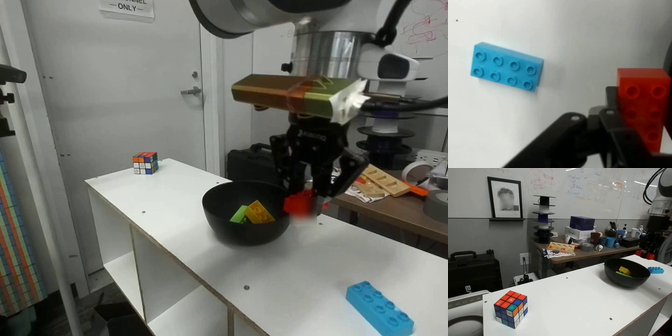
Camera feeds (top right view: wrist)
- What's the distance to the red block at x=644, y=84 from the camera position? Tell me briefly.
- Roughly 142 mm.
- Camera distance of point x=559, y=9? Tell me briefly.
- 243 mm.
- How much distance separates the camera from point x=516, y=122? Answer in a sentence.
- The depth is 286 mm.
